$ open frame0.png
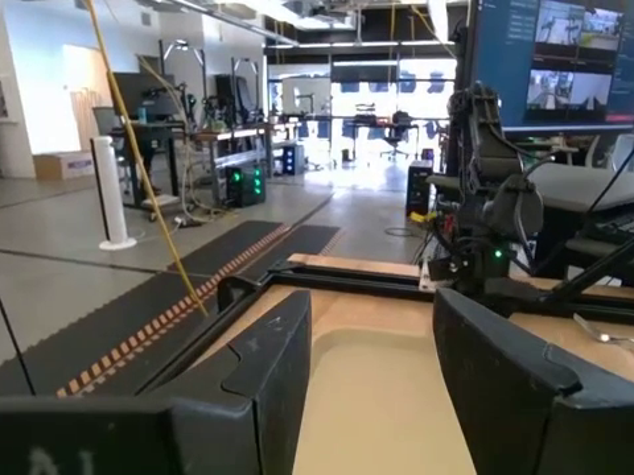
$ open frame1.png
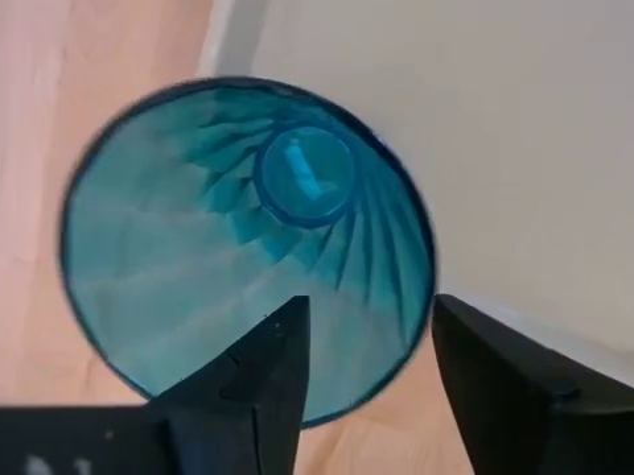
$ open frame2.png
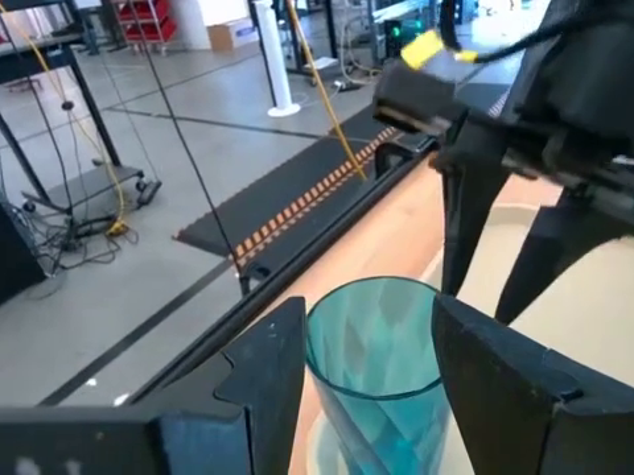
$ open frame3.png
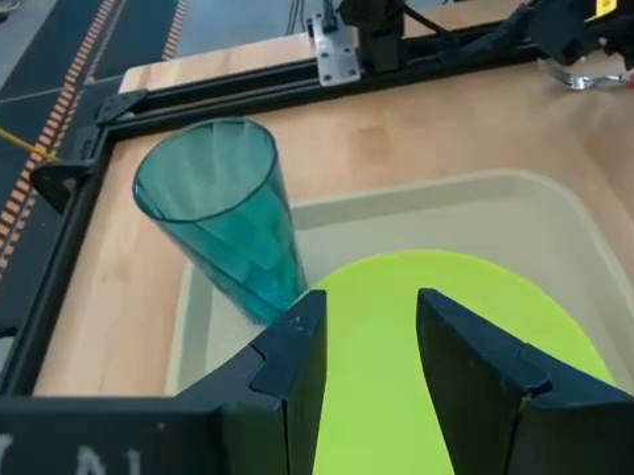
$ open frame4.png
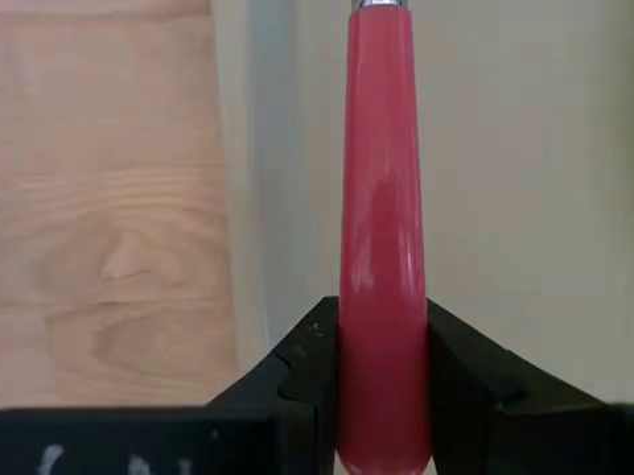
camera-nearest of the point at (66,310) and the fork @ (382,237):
The fork @ (382,237)
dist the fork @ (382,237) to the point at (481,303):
0.09 m
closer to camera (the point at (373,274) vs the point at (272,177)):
The point at (373,274)
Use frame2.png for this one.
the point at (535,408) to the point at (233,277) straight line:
2.02 m
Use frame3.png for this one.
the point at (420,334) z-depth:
0.10 m
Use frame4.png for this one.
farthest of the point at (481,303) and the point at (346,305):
The point at (481,303)
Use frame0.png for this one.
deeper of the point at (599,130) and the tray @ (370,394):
The point at (599,130)
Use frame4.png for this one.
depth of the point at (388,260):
0.08 m
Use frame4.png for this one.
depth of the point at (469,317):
0.15 m
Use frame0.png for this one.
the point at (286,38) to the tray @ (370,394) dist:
6.12 m
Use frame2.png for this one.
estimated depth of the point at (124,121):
4.18 m
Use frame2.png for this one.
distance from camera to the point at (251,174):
2.92 m
